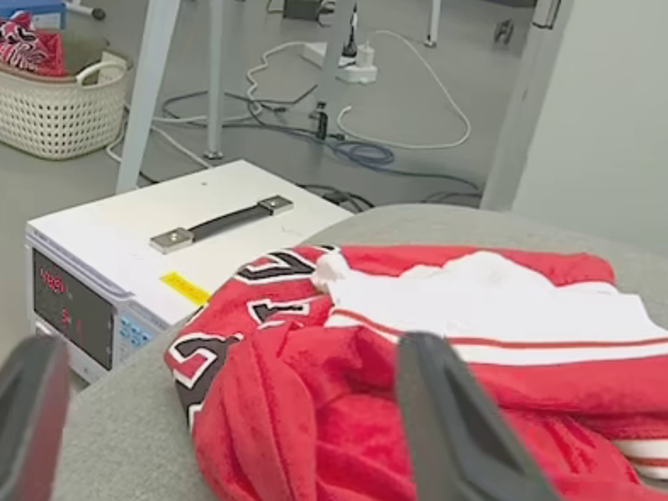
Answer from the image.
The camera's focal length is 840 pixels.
Does the spot at pixel column 109, row 296 or the white basket seen at column 41, row 104 sit farther from the camera?
=> the white basket seen at column 41, row 104
Depth of the spot at pixel column 240, row 187 from the viewer?
=> 100.6 cm
What's the z-distance of the spot at pixel column 655, row 53 from the camera?
=> 74.1 cm
From the camera, how far is the spot at pixel column 272, row 135?
=> 168.1 cm
Camera distance of the spot at pixel column 288, row 151?
=> 160.8 cm
How far back from the lens is the spot at pixel column 430, row 292?
=> 36.6 cm
